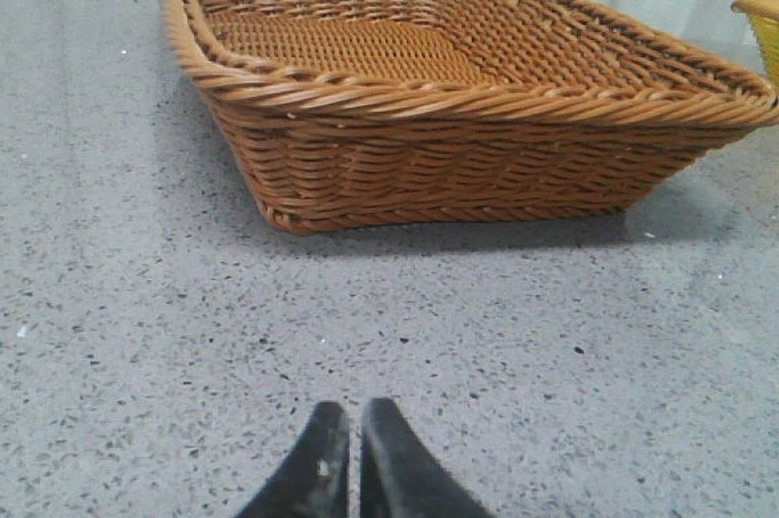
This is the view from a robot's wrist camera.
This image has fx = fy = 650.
Is the brown wicker basket seen at (460, 148) positioned to the left or right of the gripper in this frame?
Right!
If the gripper moves 220mm in the direction it points, is it still short of the brown wicker basket seen at (460, 148), or not?
No
Teleop check: in the wrist view, should I jog up or down to line up with the brown wicker basket seen at (460, 148), and how far?
Nudge it 39mm up.
